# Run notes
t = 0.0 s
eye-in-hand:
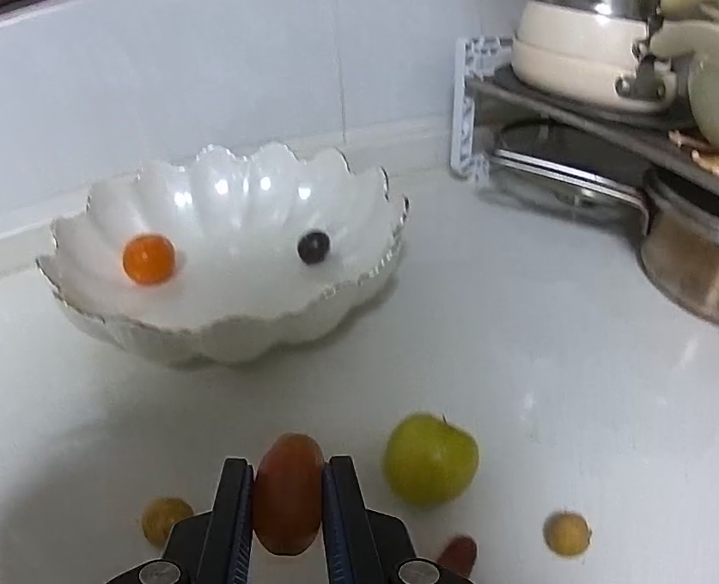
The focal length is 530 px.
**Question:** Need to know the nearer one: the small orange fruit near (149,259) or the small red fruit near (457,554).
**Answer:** The small red fruit

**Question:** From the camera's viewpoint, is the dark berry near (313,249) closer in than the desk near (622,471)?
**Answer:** No

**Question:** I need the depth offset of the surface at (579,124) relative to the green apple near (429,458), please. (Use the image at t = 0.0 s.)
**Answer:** Roughly 17.9 cm

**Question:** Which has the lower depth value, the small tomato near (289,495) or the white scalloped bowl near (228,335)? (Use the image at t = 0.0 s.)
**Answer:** The small tomato

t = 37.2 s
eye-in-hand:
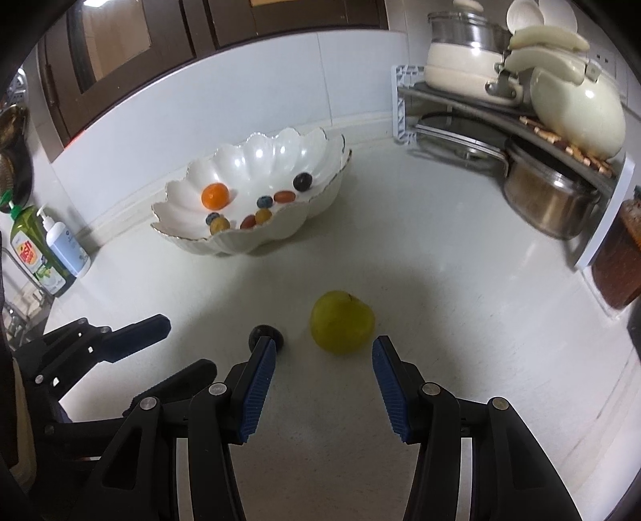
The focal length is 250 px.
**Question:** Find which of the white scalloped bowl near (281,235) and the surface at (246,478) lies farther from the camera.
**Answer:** The white scalloped bowl near (281,235)

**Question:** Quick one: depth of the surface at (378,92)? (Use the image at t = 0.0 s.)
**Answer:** Roughly 56.6 cm

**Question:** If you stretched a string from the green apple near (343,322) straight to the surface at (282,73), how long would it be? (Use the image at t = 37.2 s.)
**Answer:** Roughly 42.3 cm

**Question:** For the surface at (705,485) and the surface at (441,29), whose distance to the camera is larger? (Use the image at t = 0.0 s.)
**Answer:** The surface at (441,29)

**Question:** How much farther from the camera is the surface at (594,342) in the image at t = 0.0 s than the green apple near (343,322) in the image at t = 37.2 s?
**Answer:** 21.0 cm

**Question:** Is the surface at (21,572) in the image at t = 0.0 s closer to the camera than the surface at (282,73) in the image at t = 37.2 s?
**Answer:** Yes

